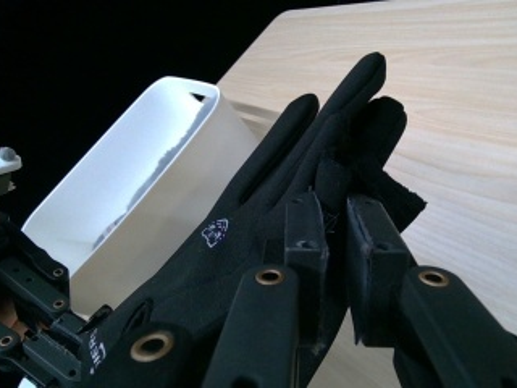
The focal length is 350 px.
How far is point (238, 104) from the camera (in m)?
0.539
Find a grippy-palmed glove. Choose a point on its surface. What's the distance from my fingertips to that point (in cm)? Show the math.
Where the fingertips would meet: at (323, 214), depth ~ 11.2 cm
Grippy-palmed glove: at (322, 151), depth ~ 12.6 cm
Forward = object depth - fingertip depth = 12.6 - 11.2 = 1.4 cm
Right of the fingertips ~ 0.1 cm
Down from the fingertips ~ -2.2 cm
Total distance = sqrt(forward**2 + right**2 + down**2) = sqrt(1.4**2 + 0.1**2 + (-2.2)**2) = 2.6 cm
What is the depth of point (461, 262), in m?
0.243
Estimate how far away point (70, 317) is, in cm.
18.6
